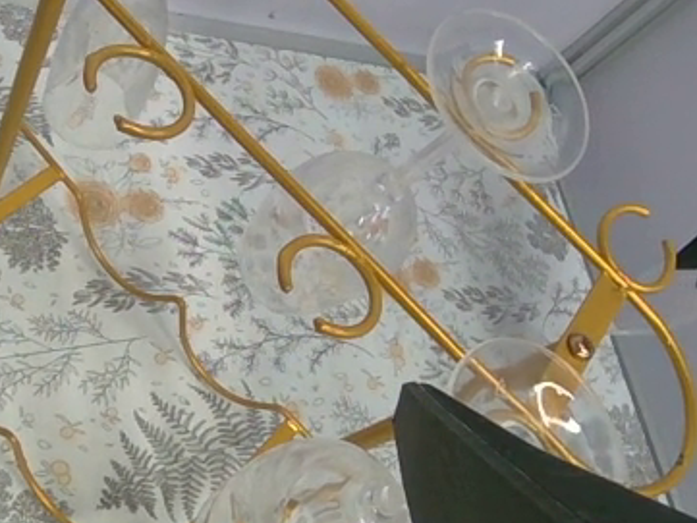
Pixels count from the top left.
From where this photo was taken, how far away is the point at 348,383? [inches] ~25.6 inches
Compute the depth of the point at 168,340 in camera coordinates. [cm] ~58.1 centimetres
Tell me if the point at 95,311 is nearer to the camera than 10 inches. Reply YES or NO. NO
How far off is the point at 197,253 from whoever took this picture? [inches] ~24.7 inches
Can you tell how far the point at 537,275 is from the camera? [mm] ~827 millimetres
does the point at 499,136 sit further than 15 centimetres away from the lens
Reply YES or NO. YES
